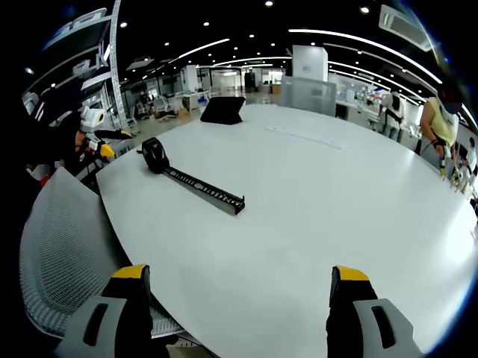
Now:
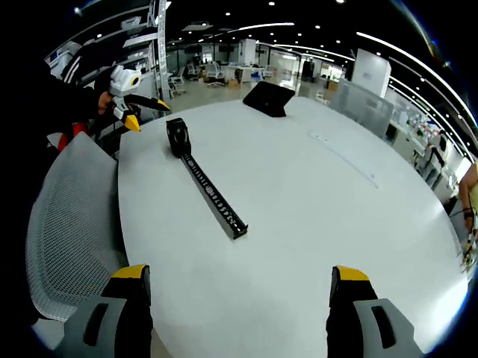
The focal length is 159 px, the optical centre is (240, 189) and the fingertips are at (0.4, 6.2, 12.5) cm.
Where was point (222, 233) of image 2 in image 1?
[222, 213]
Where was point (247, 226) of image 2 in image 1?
[243, 199]
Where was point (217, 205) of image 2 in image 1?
[210, 193]
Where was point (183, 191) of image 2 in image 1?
[173, 194]
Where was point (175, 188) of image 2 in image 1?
[165, 194]
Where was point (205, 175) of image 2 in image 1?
[190, 176]
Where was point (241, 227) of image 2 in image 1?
[238, 201]
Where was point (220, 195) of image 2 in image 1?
[210, 185]
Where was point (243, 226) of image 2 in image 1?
[240, 199]
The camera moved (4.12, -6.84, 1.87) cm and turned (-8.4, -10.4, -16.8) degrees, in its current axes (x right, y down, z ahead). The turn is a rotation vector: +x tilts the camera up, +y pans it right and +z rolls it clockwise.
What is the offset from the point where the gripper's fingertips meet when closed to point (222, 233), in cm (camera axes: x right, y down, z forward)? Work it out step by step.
Match in image 1: (222, 213)
Lens distortion: small
With the camera's turn undone = (222, 213) rotated by (8.4, 10.4, 16.8) degrees = (248, 188)
Disparity in y = 188 - 233 = -45 px
Pixels from centre = 188 - 189 = -1 px
Depth = (focal length * move down - pixels from centre * move ahead) / disparity = (159 * (-6.84) - (-1) * 1.87) / (-45) = (-1087.56 - (-1.87)) / (-45) = -1085.69 / (-45) = 24.1 cm
Right of the camera ~ -2.9 cm
Down from the camera ~ 7.0 cm
From the fingertips = (right, down, depth) - fingertips = (-2.9, 7.0, 24.1) - (0.4, 6.2, 12.5) = (-3.3, 0.8, 11.6) cm
Between the fingers? no
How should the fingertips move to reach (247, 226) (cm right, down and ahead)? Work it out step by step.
Match in image 1: (243, 199)
Lens distortion: small
With the camera's turn undone = (243, 199) rotated by (8.4, 10.4, 16.8) degrees = (272, 181)
Disparity in y = 181 - 226 = -45 px
Pixels from centre = 181 - 189 = -8 px
Depth = (focal length * move down - pixels from centre * move ahead) / disparity = (159 * (-6.84) - (-8) * 1.87) / (-45) = (-1087.56 - (-14.96)) / (-45) = -1072.6 / (-45) = 23.8 cm
Right of the camera = (x - centre x) * depth / focal length = (247 - 240) * 23.8 / 159 = 1.0 cm
Down from the camera = (y - centre y) * depth / focal length = (226 - 189) * 23.8 / 159 = 5.5 cm
From the fingertips = (right, down, depth) - fingertips = (1.0, 5.5, 23.8) - (0.4, 6.2, 12.5) = (0.6, -0.7, 11.3) cm
Between the fingers? no
